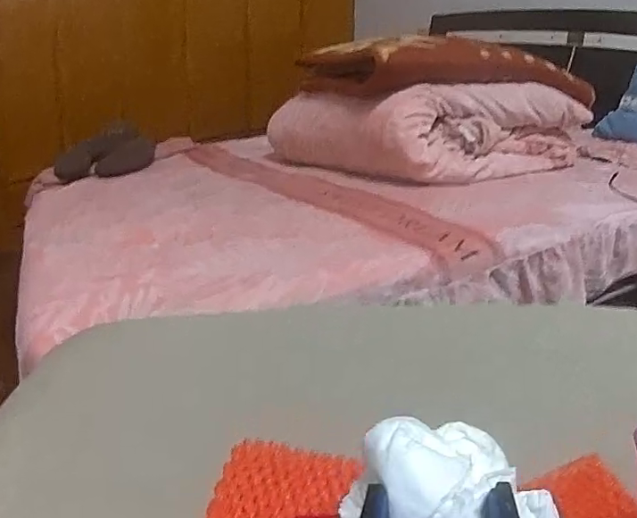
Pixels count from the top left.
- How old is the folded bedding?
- The photo can't show how old the bedding is.
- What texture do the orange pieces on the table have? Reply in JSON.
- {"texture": "bumpy net"}
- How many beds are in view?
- Just one
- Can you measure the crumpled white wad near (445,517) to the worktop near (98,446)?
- Roughly 11.6 inches.
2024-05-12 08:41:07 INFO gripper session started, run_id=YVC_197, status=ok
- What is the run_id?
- YVC_197
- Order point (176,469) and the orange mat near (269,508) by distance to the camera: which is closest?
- The orange mat near (269,508).
